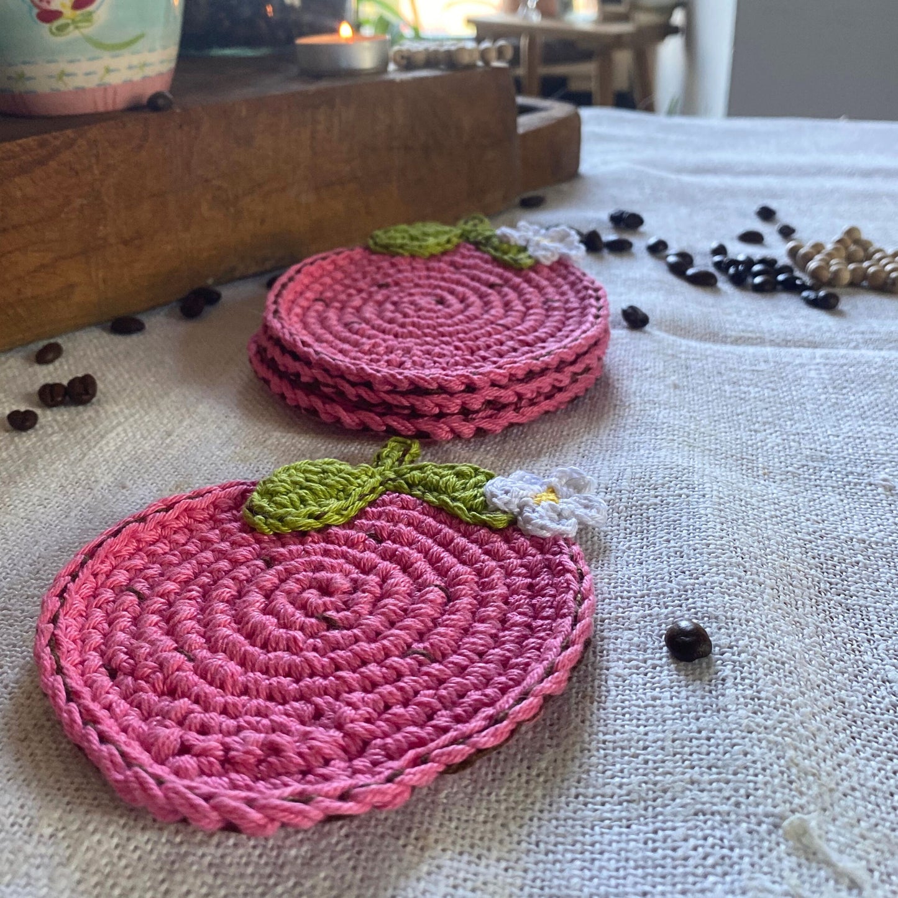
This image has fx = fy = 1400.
Comparing how far the green yarn seen at (362, 488) and the stack of pink coasters are from the camera, the nearer is the green yarn.
Compared with the pink crochet spiral seen at (304, 657), the tealight candle seen at (342, 53) is farther from the lens by 206 mm.
The white crochet flower seen at (548, 501) is at a depth of 357 mm.
The camera is separated from the spot at pixel (710, 191) by 600 mm.
The camera sees the spot at pixel (546, 168) at a depth of 607 mm.
